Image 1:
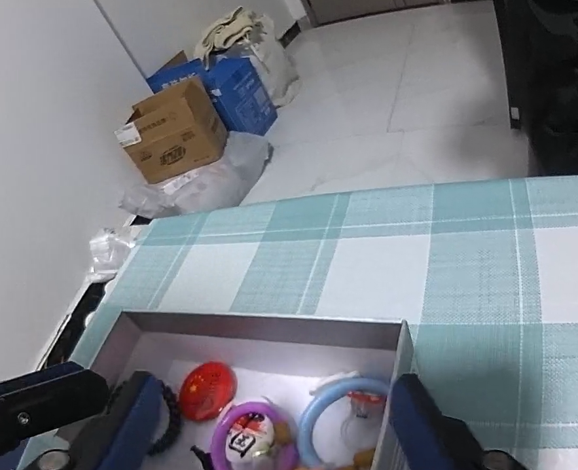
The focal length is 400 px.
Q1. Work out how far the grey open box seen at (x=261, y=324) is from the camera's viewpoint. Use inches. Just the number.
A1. 7.8

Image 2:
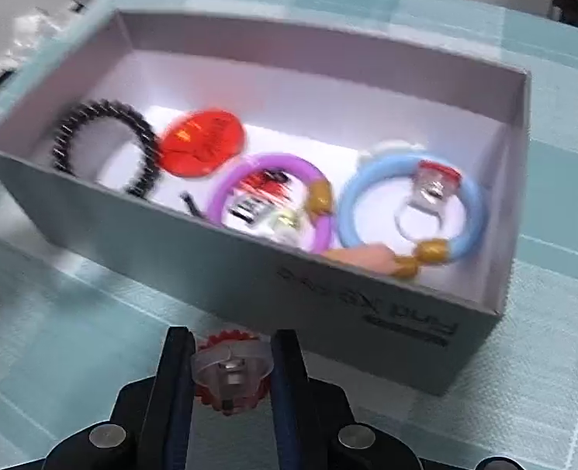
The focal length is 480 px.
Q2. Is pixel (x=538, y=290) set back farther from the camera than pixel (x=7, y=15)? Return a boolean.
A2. False

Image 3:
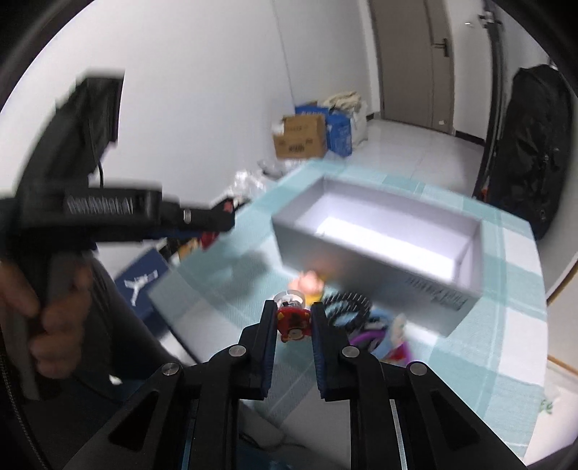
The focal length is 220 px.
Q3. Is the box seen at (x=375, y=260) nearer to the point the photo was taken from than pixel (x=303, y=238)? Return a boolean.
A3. True

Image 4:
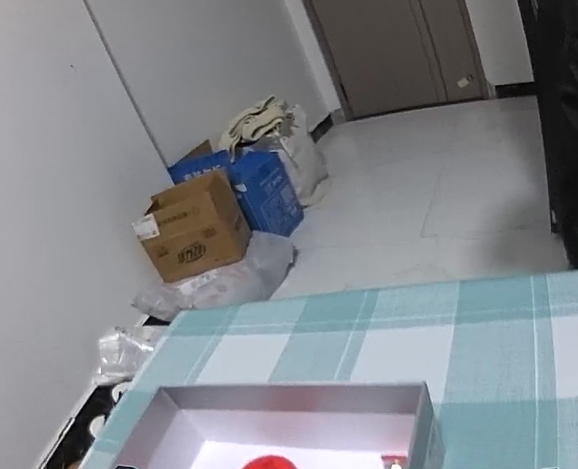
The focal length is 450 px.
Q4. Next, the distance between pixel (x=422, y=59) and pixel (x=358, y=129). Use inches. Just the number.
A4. 21.1

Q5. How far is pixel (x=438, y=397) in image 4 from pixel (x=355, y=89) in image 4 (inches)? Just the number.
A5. 98.0

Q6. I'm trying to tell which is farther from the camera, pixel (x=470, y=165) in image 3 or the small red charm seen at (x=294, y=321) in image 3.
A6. pixel (x=470, y=165) in image 3

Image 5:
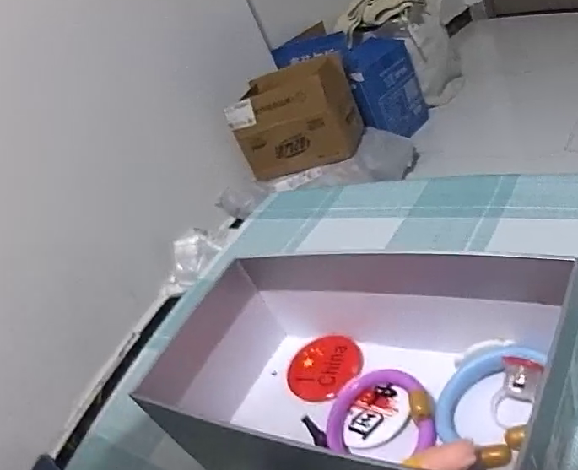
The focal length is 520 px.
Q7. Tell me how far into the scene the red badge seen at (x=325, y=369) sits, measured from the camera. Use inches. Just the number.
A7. 10.3

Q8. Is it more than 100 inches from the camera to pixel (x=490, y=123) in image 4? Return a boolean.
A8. False

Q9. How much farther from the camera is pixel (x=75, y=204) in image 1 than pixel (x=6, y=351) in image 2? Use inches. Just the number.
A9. 34.7

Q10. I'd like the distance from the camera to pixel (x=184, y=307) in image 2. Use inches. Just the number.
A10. 6.8

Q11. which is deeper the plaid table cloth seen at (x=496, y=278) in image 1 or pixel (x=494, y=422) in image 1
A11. plaid table cloth seen at (x=496, y=278) in image 1

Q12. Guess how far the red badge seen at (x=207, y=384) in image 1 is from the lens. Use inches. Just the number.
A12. 9.5

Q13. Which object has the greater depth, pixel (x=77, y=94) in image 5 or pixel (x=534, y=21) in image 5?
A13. pixel (x=534, y=21) in image 5

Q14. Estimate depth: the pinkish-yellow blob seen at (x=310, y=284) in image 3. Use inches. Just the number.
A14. 7.3

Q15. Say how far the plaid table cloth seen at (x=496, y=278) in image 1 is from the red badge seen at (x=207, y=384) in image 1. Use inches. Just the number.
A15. 7.6

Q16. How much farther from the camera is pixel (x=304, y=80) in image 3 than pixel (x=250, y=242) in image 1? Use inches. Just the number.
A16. 32.3

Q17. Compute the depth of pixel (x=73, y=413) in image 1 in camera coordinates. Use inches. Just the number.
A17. 5.0

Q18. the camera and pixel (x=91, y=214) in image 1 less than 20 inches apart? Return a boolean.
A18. False

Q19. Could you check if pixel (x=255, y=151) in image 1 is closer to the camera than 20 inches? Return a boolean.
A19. False

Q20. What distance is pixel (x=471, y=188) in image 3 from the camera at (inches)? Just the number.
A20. 38.6

